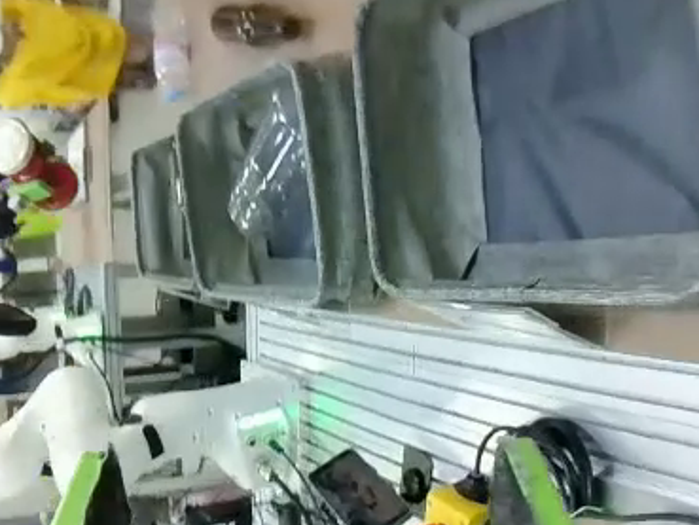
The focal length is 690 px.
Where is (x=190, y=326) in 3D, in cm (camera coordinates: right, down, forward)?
(-59.2, 24.0, 251.1)

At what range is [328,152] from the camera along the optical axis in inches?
22.73

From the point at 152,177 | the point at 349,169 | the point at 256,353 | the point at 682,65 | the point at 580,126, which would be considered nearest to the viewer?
the point at 682,65

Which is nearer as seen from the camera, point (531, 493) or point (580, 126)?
point (531, 493)

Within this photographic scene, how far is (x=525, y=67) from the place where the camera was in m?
0.46

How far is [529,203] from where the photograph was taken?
1.557ft

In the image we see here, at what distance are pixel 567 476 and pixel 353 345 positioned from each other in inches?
16.52

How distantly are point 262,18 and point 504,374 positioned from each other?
0.48 metres

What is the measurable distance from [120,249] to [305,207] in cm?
218.1

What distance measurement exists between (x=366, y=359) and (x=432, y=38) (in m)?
0.51

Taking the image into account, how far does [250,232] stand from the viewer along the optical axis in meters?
0.84

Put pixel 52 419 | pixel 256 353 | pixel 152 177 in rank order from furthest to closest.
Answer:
pixel 256 353
pixel 152 177
pixel 52 419

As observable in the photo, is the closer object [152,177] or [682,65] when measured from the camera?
[682,65]

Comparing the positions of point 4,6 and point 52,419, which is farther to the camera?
point 4,6

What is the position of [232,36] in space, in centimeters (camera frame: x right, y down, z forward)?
(-14.3, -28.1, 81.7)

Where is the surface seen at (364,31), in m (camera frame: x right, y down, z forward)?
(0.013, -0.173, 0.497)

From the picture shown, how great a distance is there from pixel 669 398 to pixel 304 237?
1.327 ft

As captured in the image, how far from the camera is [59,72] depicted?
2.43 metres

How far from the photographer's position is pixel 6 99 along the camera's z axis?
7.769ft

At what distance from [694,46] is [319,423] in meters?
0.83

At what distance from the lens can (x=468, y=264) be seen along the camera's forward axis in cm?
51.8

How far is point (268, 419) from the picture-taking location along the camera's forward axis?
3.578ft

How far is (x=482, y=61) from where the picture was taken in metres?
0.50
